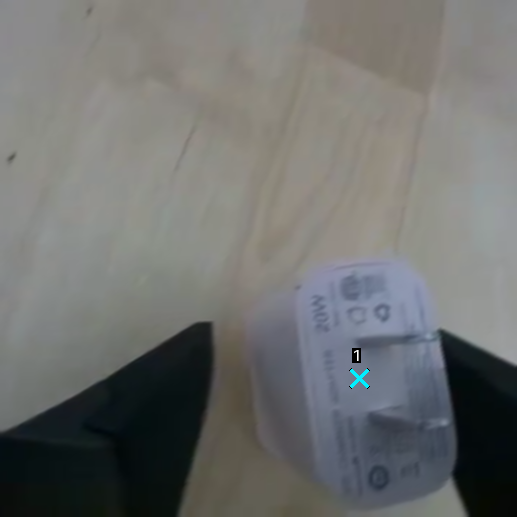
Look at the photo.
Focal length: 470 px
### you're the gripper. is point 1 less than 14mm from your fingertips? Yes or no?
no

